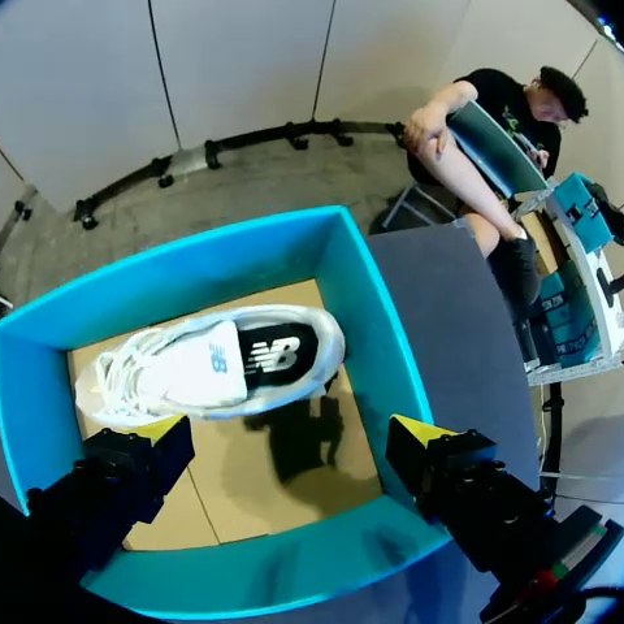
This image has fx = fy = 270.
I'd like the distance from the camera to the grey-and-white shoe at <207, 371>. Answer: About 204 millimeters.
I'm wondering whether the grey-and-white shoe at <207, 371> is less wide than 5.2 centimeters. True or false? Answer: False
